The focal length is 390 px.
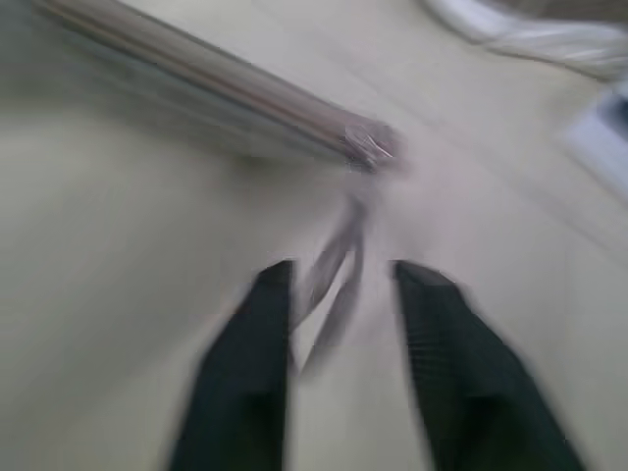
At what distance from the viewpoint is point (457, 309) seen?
0.239 feet

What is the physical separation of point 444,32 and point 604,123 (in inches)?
5.52

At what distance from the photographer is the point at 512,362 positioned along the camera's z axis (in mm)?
65

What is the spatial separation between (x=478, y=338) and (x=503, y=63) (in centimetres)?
33.4

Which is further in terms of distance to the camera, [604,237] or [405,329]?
[604,237]

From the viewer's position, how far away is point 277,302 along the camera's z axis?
0.249 feet

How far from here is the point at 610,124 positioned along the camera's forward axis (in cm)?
27.0

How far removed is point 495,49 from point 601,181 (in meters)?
0.140

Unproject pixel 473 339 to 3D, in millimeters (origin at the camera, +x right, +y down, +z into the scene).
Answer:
(29, 18, 67)

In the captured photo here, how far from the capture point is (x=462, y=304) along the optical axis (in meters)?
0.074

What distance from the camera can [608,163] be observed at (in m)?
0.270

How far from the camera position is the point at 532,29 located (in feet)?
1.023

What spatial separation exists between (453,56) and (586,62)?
0.397 feet

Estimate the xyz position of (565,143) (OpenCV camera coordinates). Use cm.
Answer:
(18.9, -6.7, 28.2)

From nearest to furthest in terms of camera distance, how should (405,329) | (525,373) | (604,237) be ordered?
(525,373) → (405,329) → (604,237)

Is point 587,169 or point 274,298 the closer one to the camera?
point 274,298

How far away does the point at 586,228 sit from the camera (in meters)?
0.257
